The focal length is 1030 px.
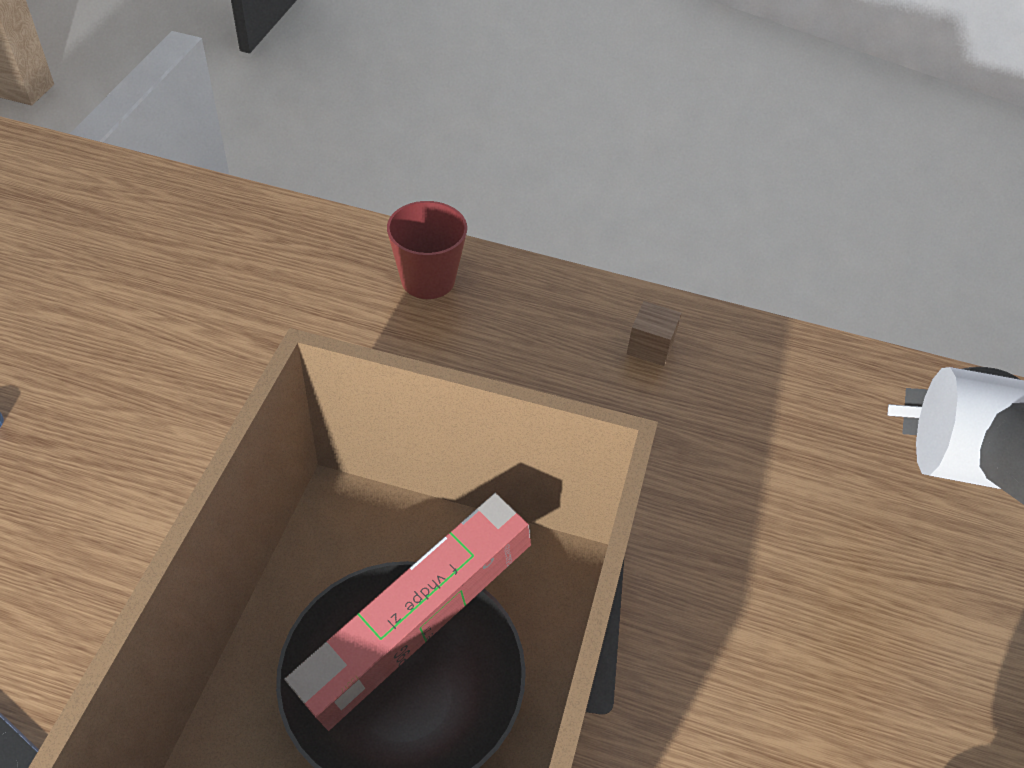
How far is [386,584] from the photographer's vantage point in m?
0.828

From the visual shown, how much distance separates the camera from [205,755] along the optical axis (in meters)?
0.765

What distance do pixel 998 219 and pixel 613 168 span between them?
919mm

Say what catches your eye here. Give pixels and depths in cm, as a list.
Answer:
- box [409,611]: 75.5 cm

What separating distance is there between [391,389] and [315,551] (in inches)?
6.61

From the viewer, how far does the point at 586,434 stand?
2.597ft

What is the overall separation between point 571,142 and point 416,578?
76.12 inches

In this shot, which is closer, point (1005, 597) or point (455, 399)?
point (455, 399)

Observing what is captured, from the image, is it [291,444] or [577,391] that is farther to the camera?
[577,391]

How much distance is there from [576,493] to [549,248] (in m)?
1.488

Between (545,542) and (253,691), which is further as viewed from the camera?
(545,542)

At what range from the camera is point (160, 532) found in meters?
0.888

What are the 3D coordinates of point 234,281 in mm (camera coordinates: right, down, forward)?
(-294, -108, 1085)

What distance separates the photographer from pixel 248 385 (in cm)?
99.6

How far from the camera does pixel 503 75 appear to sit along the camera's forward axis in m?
2.707

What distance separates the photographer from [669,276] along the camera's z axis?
2252 mm

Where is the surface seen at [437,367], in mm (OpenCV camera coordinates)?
(-58, -13, 799)

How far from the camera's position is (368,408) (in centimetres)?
84.8
